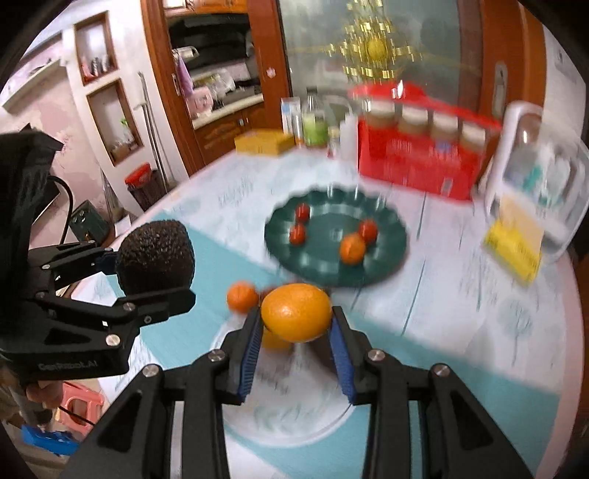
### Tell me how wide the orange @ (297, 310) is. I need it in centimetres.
3 centimetres or so.

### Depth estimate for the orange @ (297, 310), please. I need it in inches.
I'd say 4 inches.

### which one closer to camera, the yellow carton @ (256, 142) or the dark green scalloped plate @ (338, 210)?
The dark green scalloped plate, I think.

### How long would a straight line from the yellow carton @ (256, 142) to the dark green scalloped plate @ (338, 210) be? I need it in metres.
approx 0.39 metres

